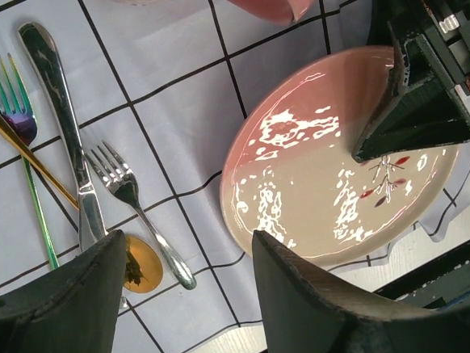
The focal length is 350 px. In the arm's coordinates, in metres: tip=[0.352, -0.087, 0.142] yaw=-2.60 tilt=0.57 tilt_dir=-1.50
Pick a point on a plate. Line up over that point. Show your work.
Plate: pixel (334, 205)
Where the gripper would land: (141, 157)
Offset right in the image ≈ 0.189 m
Offset up in the image ≈ -0.067 m
Image right, in the arm's axes = (cos(yaw), sin(yaw)) = (cos(-2.60), sin(-2.60)) = (-0.857, -0.516)
Image up, in the arm's axes = (-sin(yaw), cos(yaw)) = (0.516, -0.857)
Move = offset right × image right + offset up × image up = 0.189 × (-0.857, -0.516) + (-0.067) × (0.516, -0.857) = (-0.197, -0.040) m
Target = tip + move = (0.352, -0.087) + (-0.197, -0.040) = (0.155, -0.127) m
Distance to move = √((-0.197)² + (-0.040)²) = 0.201 m
Lined up before moving (within 0.02 m)? 0.201 ≥ 0.02, so no
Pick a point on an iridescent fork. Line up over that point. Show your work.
Iridescent fork: pixel (18, 112)
Where the gripper would land: (141, 157)
Offset right in the image ≈ -0.081 m
Offset up in the image ≈ 0.038 m
Image right, in the arm's axes = (cos(yaw), sin(yaw)) = (cos(-2.60), sin(-2.60)) = (-0.857, -0.516)
Image up, in the arm's axes = (-sin(yaw), cos(yaw)) = (0.516, -0.857)
Move = offset right × image right + offset up × image up = -0.081 × (-0.857, -0.516) + 0.038 × (0.516, -0.857) = (0.089, 0.009) m
Target = tip + move = (0.352, -0.087) + (0.089, 0.009) = (0.441, -0.078) m
Distance to move = √(0.089² + 0.009²) = 0.089 m
Lined up before moving (within 0.02 m)? 0.089 ≥ 0.02, so no
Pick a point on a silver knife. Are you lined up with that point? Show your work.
Silver knife: pixel (37, 39)
Where the gripper would land: (141, 157)
Offset right in the image ≈ -0.062 m
Offset up in the image ≈ 0.084 m
Image right, in the arm's axes = (cos(yaw), sin(yaw)) = (cos(-2.60), sin(-2.60)) = (-0.857, -0.516)
Image up, in the arm's axes = (-sin(yaw), cos(yaw)) = (0.516, -0.857)
Move = offset right × image right + offset up × image up = -0.062 × (-0.857, -0.516) + 0.084 × (0.516, -0.857) = (0.096, -0.040) m
Target = tip + move = (0.352, -0.087) + (0.096, -0.040) = (0.448, -0.127) m
Distance to move = √(0.096² + (-0.040)²) = 0.104 m
Lined up (within 0.02 m)? 0.104 ≥ 0.02, so no
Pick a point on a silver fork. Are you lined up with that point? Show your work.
Silver fork: pixel (118, 178)
Where the gripper would land: (141, 157)
Offset right in the image ≈ -0.020 m
Offset up in the image ≈ -0.015 m
Image right, in the arm's axes = (cos(yaw), sin(yaw)) = (cos(-2.60), sin(-2.60)) = (-0.857, -0.516)
Image up, in the arm's axes = (-sin(yaw), cos(yaw)) = (0.516, -0.857)
Move = offset right × image right + offset up × image up = -0.020 × (-0.857, -0.516) + (-0.015) × (0.516, -0.857) = (0.009, 0.023) m
Target = tip + move = (0.352, -0.087) + (0.009, 0.023) = (0.361, -0.064) m
Distance to move = √(0.009² + 0.023²) = 0.025 m
Lined up (within 0.02 m)? 0.025 ≥ 0.02, so no
